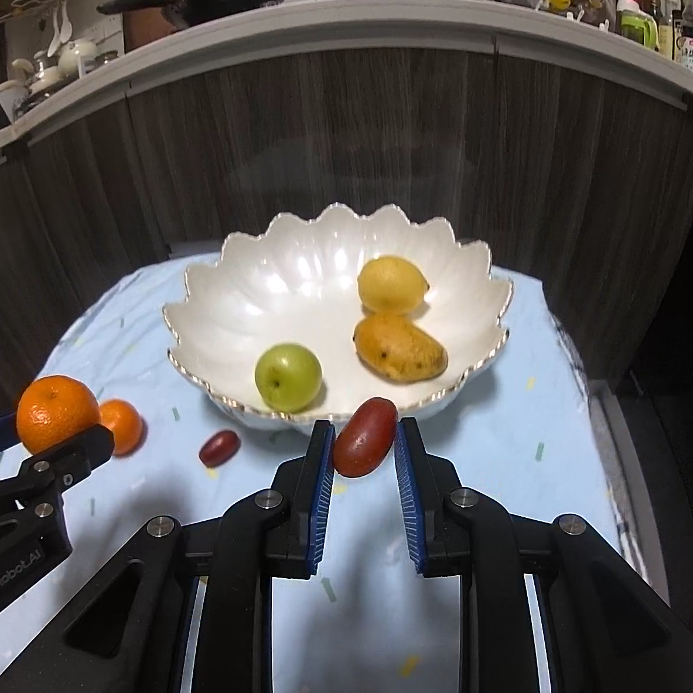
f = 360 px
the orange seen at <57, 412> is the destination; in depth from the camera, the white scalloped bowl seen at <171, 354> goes closer
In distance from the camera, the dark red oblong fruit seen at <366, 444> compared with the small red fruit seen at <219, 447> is closer.
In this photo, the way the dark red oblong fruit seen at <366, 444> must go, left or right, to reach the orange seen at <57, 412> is left.
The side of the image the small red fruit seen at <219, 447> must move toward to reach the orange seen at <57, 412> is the left.
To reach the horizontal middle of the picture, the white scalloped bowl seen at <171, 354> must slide right.
